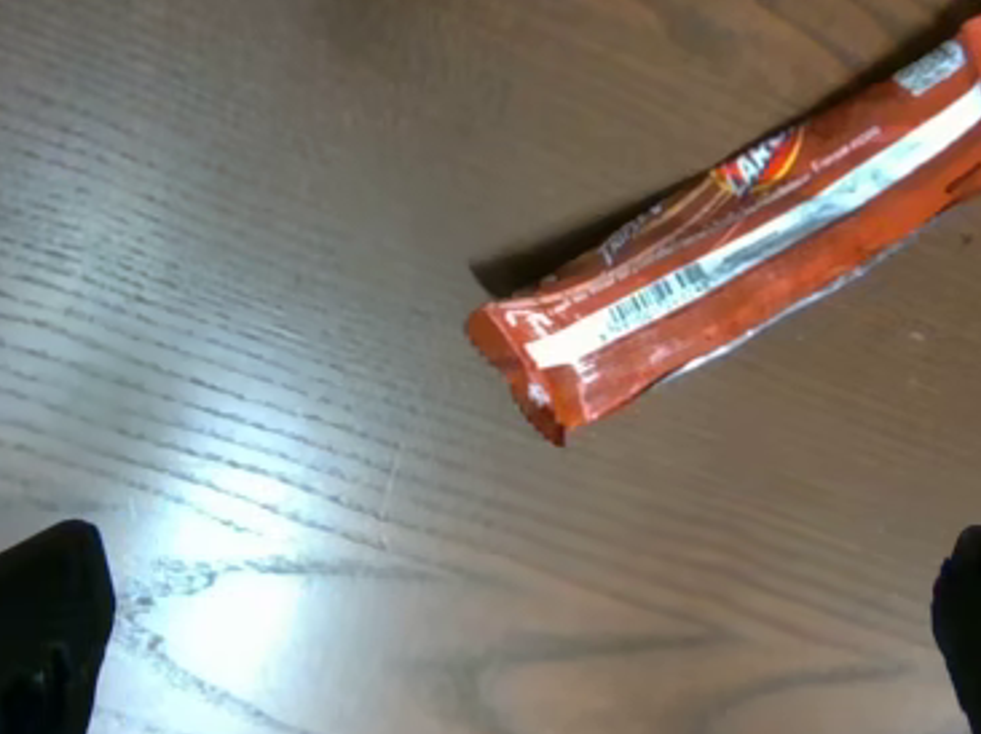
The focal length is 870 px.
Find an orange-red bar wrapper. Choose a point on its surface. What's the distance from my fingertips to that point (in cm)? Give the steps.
Where the fingertips would meet: pixel (510, 575), depth ≈ 9.5 cm
Orange-red bar wrapper: pixel (754, 223), depth ≈ 24.4 cm
Ahead = object depth − fingertip depth = 24.4 − 9.5 = 14.9 cm
Right of the fingertips ≈ 6.7 cm
Down from the fingertips ≈ -4.6 cm
Distance = √(ahead² + right² + down²) = √(14.9² + 6.7² + (-4.6)²) = 17.0 cm
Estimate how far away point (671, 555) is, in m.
0.30
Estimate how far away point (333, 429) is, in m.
0.26
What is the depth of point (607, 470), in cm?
28.4
